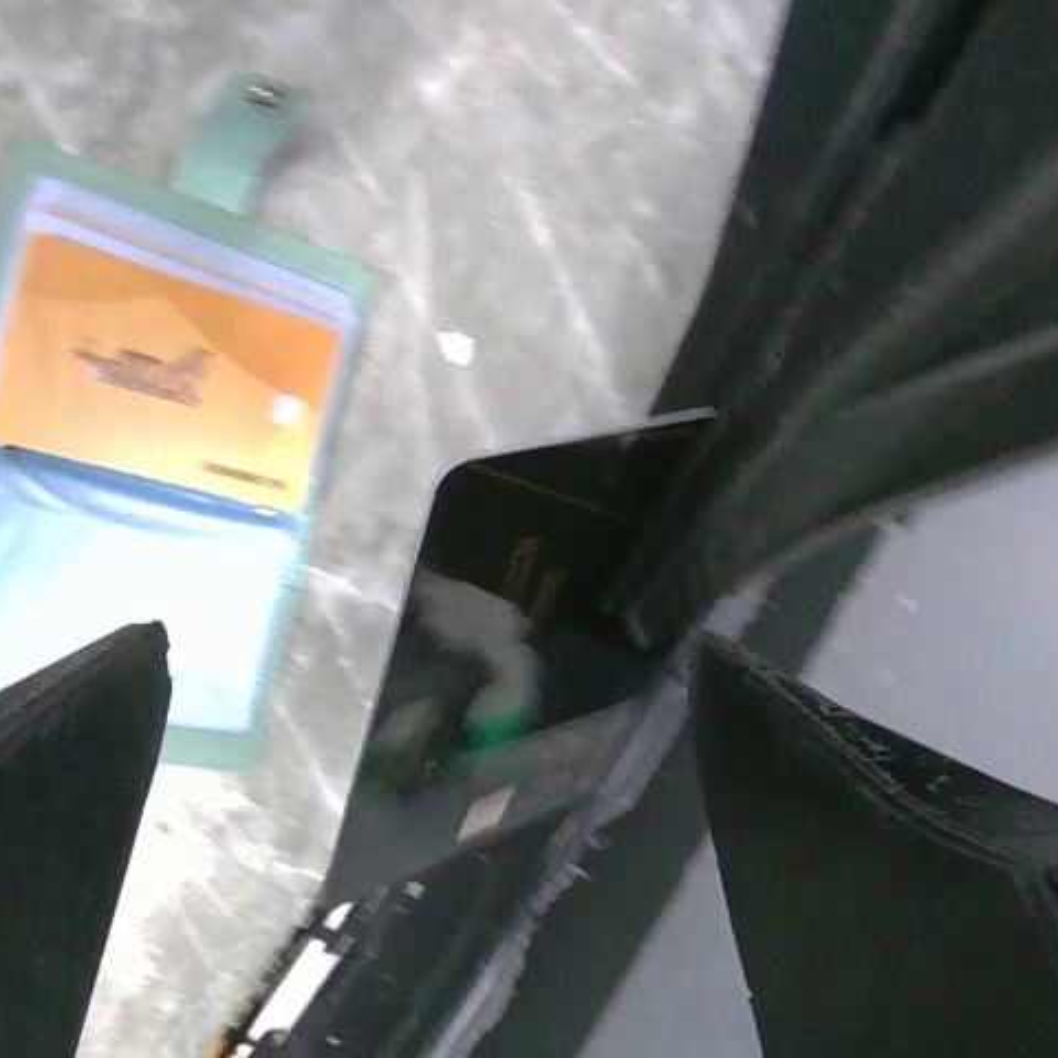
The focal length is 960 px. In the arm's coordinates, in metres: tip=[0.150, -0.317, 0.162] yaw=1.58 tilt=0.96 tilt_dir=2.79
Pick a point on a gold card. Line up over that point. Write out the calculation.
Gold card: at (159, 380)
Spot straight below the gripper: (425, 646)
Gap right in the picture ≈ -0.020 m
Gap up in the picture ≈ 0.057 m
Picture right, in the arm's axes = (cos(yaw), sin(yaw)) = (cos(1.58), sin(1.58)) = (-0.009, 1.000)
Picture up, in the arm's axes = (-sin(yaw), cos(yaw)) = (-1.000, -0.009)
Move = gap right × picture right + gap up × picture up = -0.020 × (-0.009, 1.000) + 0.057 × (-1.000, -0.009) = (-0.057, -0.021) m
Goal = tip + move = (0.150, -0.317) + (-0.057, -0.021) = (0.093, -0.338) m
Length of the move = √((-0.057)² + (-0.021)²) = 0.061 m
Already lined up (within 0.02 m)? 0.061 ≥ 0.02, so no
